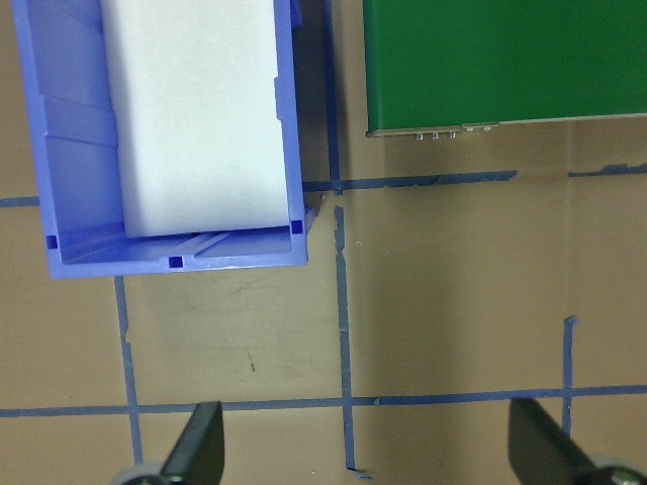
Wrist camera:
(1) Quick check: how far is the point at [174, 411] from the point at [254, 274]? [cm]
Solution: 18.6 cm
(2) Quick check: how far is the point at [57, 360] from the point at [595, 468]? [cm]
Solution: 56.3 cm
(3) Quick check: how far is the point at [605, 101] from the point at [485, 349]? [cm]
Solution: 26.6 cm
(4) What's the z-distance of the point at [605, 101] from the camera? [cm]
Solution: 39.7 cm
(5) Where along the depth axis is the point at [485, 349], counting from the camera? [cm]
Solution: 50.3 cm
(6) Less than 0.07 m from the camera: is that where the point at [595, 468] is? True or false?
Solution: False
